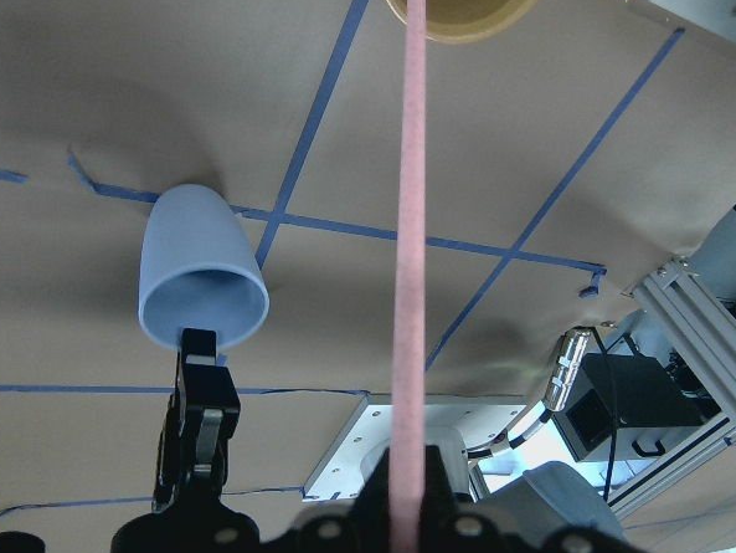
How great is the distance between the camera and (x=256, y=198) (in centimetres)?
44.4

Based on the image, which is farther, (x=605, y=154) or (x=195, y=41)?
(x=605, y=154)

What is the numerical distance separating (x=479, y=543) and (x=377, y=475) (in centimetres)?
3.5

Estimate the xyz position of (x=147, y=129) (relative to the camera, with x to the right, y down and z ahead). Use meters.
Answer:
(-0.147, -0.098, 0.380)

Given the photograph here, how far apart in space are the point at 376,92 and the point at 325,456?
538mm

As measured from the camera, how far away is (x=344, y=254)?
1.691 ft

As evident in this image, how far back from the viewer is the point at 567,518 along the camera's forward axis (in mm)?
581

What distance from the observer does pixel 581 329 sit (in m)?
0.710

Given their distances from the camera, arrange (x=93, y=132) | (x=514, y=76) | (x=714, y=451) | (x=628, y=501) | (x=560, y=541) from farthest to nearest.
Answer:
1. (x=628, y=501)
2. (x=714, y=451)
3. (x=514, y=76)
4. (x=93, y=132)
5. (x=560, y=541)

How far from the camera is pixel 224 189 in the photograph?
430mm

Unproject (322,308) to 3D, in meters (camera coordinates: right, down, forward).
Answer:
(-0.045, 0.031, 0.561)

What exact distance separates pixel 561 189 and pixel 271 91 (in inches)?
11.33

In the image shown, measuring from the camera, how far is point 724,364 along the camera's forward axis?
58.7 cm

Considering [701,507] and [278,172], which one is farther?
[701,507]

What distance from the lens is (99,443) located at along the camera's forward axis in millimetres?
625

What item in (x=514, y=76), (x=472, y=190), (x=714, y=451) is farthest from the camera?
(x=714, y=451)

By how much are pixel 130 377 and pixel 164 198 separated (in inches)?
9.09

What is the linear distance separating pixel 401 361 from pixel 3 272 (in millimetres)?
405

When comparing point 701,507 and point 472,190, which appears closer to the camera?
point 472,190

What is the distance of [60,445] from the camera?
609 mm

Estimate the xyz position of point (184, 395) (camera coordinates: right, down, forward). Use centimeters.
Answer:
(-9.3, 6.0, 29.1)

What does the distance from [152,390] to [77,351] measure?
0.095 m

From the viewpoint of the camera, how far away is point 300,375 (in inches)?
24.97
